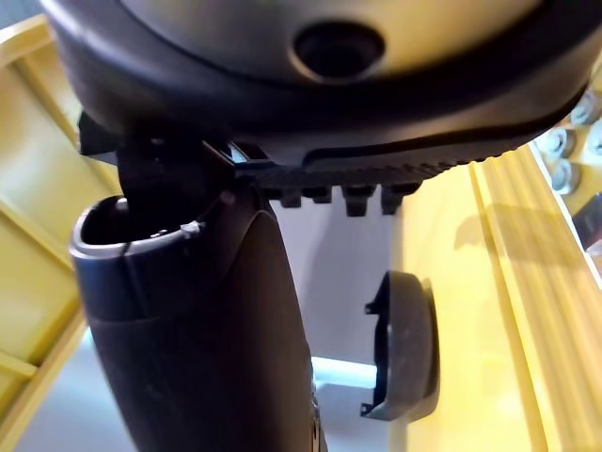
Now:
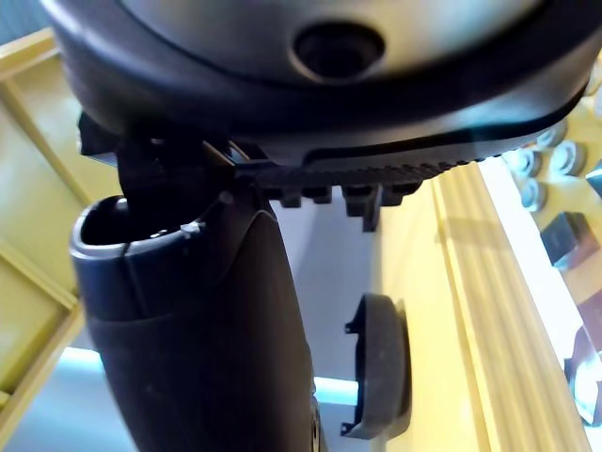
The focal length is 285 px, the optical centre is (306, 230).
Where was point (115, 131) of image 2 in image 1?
on the gripper
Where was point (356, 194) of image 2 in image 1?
on the gripper
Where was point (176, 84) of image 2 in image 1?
on the gripper
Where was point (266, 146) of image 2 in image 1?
on the gripper
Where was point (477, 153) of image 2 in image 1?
on the gripper
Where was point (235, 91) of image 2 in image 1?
on the gripper
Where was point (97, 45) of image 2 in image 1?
on the gripper
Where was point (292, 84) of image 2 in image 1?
on the gripper
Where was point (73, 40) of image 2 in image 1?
on the gripper
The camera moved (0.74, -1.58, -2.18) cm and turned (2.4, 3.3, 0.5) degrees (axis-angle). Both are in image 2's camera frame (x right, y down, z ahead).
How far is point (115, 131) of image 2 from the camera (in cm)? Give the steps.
In image 1: it moves with the camera, so can't triangulate
Depth by eye ≈ 6.6 cm
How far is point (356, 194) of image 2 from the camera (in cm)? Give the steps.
In image 1: it moves with the camera, so can't triangulate
Depth by eye ≈ 9.3 cm
